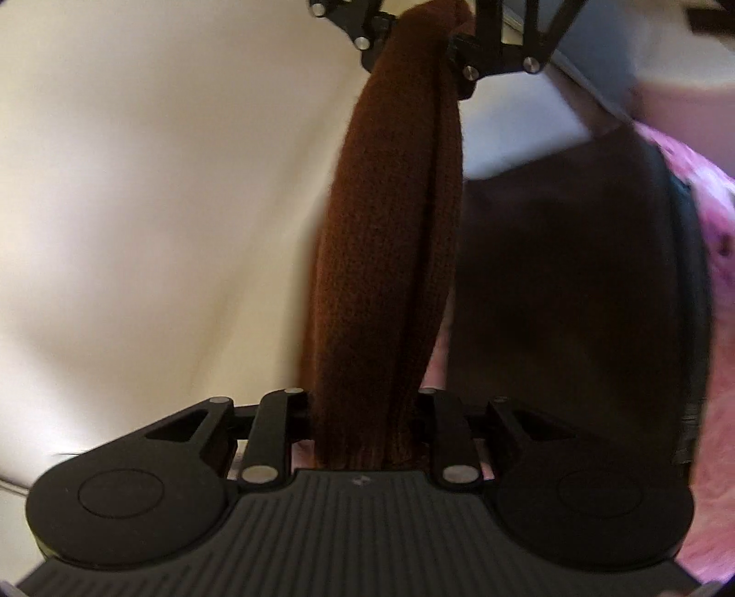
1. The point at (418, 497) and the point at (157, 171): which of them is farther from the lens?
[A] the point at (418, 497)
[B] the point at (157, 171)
[B] the point at (157, 171)
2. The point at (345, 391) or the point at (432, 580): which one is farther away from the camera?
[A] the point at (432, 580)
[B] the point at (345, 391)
[B] the point at (345, 391)
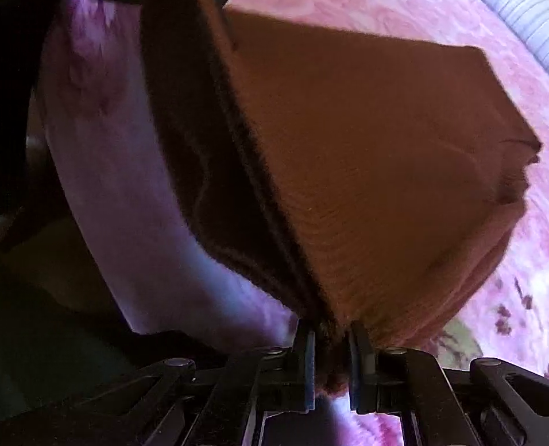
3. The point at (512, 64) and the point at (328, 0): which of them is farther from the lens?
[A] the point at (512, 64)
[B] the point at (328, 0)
[A] the point at (512, 64)
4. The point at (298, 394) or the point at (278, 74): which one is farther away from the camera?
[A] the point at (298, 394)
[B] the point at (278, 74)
[B] the point at (278, 74)
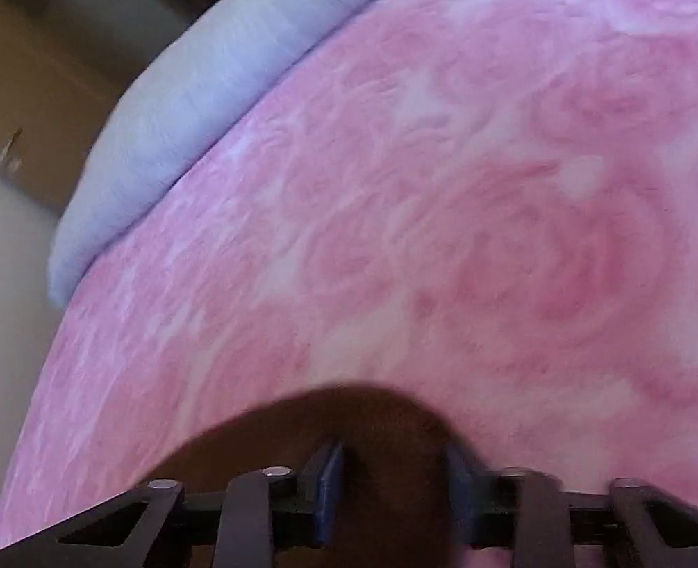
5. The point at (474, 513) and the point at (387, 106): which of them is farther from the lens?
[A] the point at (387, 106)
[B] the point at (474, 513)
[A] the point at (387, 106)
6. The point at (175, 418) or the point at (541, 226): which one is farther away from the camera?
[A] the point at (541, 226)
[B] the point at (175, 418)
[B] the point at (175, 418)
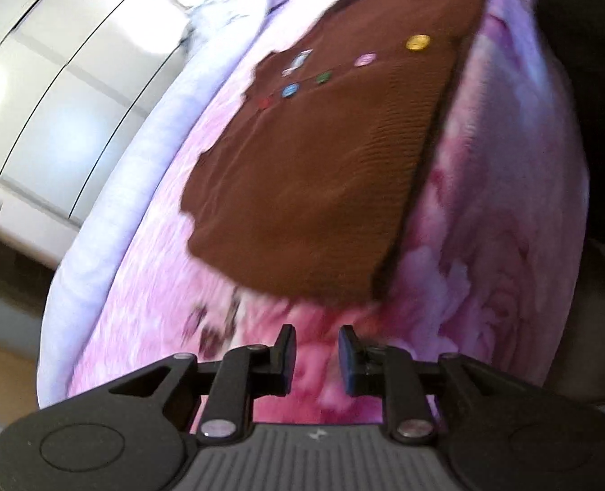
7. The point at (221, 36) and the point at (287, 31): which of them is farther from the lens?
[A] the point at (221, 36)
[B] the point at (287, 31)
[A] the point at (221, 36)
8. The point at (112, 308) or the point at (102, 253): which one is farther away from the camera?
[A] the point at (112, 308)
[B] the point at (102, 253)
[B] the point at (102, 253)
